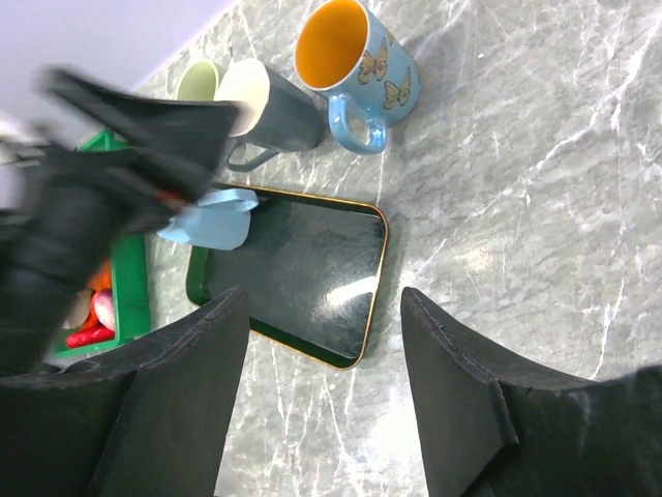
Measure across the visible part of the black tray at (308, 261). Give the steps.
Real span: about 18.4 cm
Opposite edges: (270, 338), (300, 194)
Apparent span = sqrt((300 - 270)^2 + (338 - 194)^2) = 147 px
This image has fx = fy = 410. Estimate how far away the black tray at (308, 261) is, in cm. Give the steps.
Depth = focal length * real span / apparent span = 410 * 18.4 / 147 = 51.3 cm
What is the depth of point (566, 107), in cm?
35.4
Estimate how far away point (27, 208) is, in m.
0.225
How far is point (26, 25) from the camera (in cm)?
59.1
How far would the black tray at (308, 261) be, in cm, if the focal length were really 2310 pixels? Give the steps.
Depth = focal length * real span / apparent span = 2310 * 18.4 / 147 = 289.1 cm
